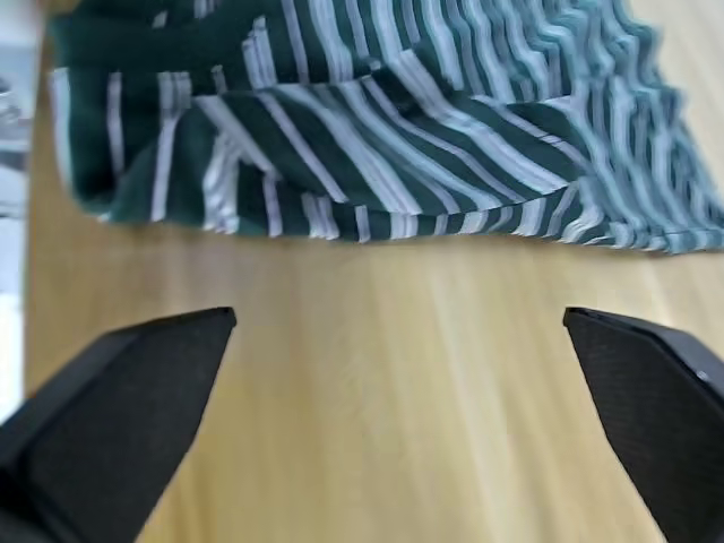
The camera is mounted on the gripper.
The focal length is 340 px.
<question>Of the two, point (433, 121) and point (697, 212), which is closest to the camera? Answer in a sentence.</question>
<answer>The closer one is point (433, 121).</answer>
<question>Point (433, 121) from point (470, 293), distance? Answer in centimetres. Tell me briefly.</question>
<answer>~10.5 cm</answer>
<question>How much distance lies between point (697, 212) and point (594, 143), point to point? Answer in centimetres. Answer in a sentence.</question>
<answer>They're about 12.4 cm apart.</answer>
<question>Does point (470, 293) appear closer to the camera than point (594, 143) in this picture? Write 1 for yes and 0 for no.</question>
<answer>1</answer>
<question>How long would a straight line from point (548, 95) to point (502, 246) be? Answer in centimetres. Tell me briefly.</question>
<answer>13.5 cm</answer>
<question>Which of point (502, 246) or point (548, 95) is the shorter distance from the camera? Tell me briefly.</question>
<answer>Point (502, 246), it seems.</answer>
<question>distance from camera to point (645, 106)? Answer in centimetres. Tell me briefly.</question>
<answer>Roughly 29.8 cm.</answer>
